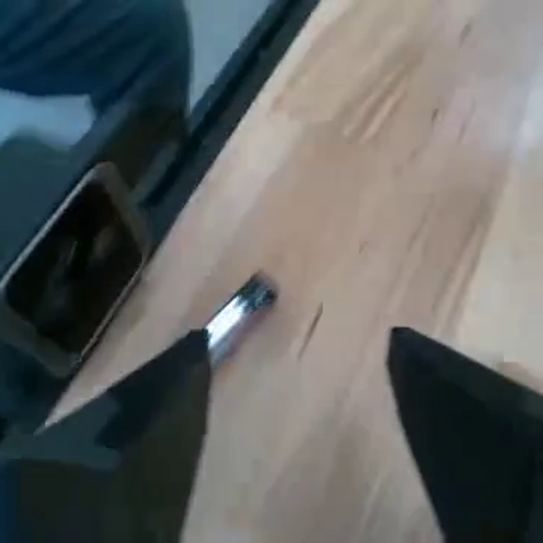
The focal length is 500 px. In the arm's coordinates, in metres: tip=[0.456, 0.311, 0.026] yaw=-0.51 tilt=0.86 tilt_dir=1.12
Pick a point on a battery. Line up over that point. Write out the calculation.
Battery: at (239, 315)
Where the gripper would land: (306, 389)
Offset right in the image ≈ -0.019 m
Offset up in the image ≈ 0.022 m
Image right, in the arm's axes = (cos(yaw), sin(yaw)) = (cos(-0.51), sin(-0.51)) = (0.873, -0.488)
Image up, in the arm's axes = (-sin(yaw), cos(yaw)) = (0.488, 0.873)
Move = offset right × image right + offset up × image up = -0.019 × (0.873, -0.488) + 0.022 × (0.488, 0.873) = (-0.006, 0.028) m
Goal = tip + move = (0.456, 0.311) + (-0.006, 0.028) = (0.450, 0.339) m
Distance to move = √((-0.006)² + 0.028²) = 0.029 m
Lined up before moving (within 0.02 m)? 0.029 ≥ 0.02, so no
